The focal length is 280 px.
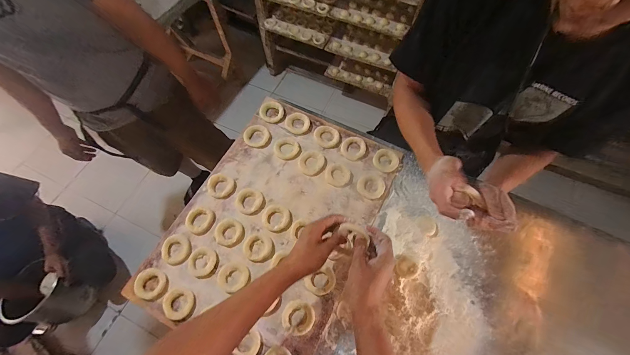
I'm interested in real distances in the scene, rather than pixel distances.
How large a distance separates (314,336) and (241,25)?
191.3cm

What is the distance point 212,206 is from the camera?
2.264ft

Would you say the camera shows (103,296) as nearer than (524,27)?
No

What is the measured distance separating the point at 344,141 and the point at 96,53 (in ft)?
2.53

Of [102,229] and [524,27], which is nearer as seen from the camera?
[524,27]

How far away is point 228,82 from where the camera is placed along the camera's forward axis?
201.6 cm

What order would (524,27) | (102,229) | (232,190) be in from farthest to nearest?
(102,229), (232,190), (524,27)

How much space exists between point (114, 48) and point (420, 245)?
3.281 feet

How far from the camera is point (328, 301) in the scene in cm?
59.3

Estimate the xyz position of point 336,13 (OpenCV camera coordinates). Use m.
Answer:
(0.111, -0.851, 1.446)

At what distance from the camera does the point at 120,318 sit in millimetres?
1386

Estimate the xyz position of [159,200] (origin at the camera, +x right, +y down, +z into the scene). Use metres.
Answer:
(-0.998, 0.146, 1.786)

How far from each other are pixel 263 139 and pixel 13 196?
3.569 feet

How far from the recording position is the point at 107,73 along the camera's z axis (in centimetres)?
86.4

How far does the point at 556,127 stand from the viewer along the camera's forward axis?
529 mm

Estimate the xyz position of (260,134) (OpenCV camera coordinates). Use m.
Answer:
(-0.151, -0.118, 0.768)

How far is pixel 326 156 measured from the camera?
73.7 centimetres

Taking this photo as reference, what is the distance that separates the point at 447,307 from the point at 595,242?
422 millimetres

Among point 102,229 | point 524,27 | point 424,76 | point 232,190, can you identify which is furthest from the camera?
point 102,229

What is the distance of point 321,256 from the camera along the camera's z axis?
513 mm

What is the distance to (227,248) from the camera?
2.090 ft

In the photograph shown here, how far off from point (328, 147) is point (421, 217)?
0.973 ft

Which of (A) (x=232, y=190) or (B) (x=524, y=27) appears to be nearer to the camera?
(B) (x=524, y=27)
